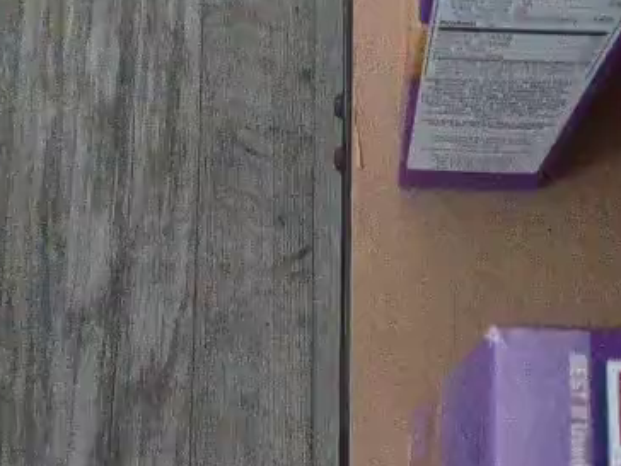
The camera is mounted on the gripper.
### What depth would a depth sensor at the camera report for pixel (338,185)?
About 420 mm.

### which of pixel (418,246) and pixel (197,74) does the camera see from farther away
Pixel (197,74).

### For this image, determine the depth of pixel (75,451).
About 398 mm.

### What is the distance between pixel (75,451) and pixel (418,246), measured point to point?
About 159 mm.

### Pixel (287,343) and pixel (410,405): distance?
About 86 mm.

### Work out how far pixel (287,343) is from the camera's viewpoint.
About 406 mm.

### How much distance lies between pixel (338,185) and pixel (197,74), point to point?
About 75 mm.

